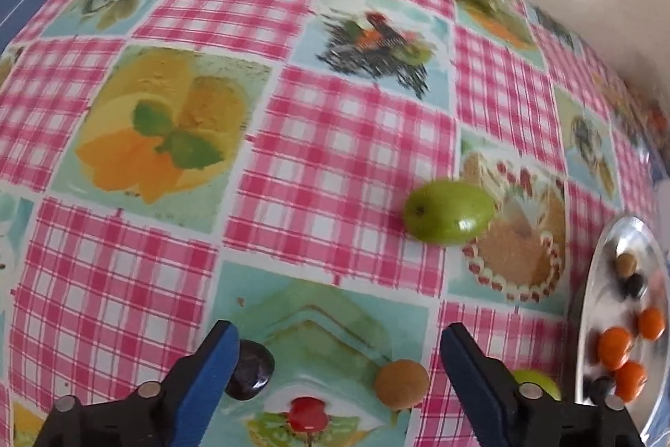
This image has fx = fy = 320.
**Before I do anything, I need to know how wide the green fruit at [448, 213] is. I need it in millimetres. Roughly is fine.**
35 mm.

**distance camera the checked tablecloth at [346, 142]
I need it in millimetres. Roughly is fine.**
181 mm.

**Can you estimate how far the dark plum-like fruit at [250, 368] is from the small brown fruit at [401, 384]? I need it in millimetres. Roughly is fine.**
71 mm.

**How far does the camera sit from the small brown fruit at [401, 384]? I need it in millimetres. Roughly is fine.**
140 mm.

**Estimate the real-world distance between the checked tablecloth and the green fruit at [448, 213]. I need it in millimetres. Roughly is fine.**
73 mm.

